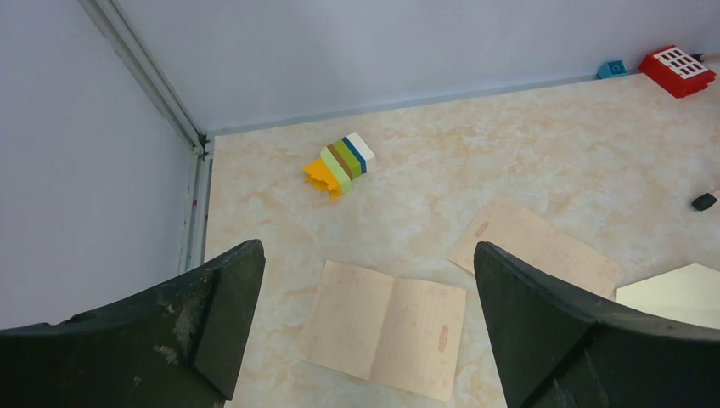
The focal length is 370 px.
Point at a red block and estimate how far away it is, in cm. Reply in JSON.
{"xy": [681, 74], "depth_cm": 65.6}
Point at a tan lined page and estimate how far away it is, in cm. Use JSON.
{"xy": [416, 354], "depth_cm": 45.5}
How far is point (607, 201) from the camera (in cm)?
56.8
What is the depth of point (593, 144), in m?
0.628
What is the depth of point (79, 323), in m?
0.067
